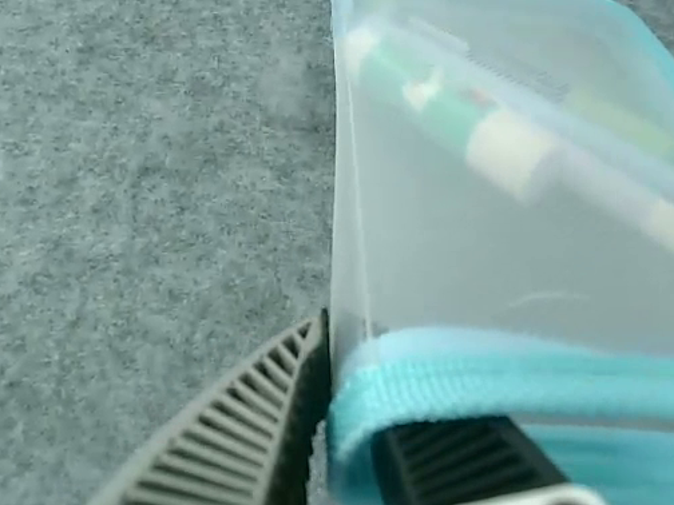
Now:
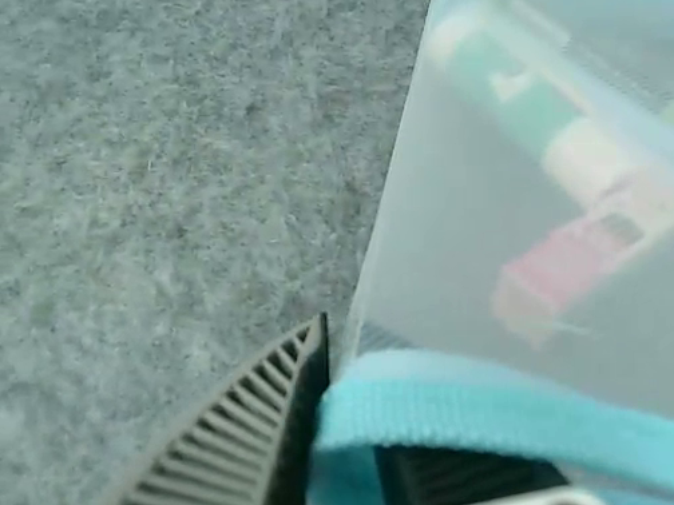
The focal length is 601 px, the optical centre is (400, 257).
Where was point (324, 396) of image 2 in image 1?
on the gripper
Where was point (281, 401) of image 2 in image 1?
on the gripper
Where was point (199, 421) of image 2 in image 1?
on the gripper
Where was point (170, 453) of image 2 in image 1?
on the gripper
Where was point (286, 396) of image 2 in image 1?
on the gripper
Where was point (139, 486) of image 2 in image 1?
on the gripper
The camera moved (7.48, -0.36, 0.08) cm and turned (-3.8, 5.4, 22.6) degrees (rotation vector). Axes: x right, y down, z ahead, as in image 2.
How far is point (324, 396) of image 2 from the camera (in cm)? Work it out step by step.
In image 1: it moves with the camera, so can't triangulate
Estimated depth: about 10.2 cm
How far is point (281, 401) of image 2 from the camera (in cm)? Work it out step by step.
In image 1: it moves with the camera, so can't triangulate
Estimated depth: about 9.0 cm
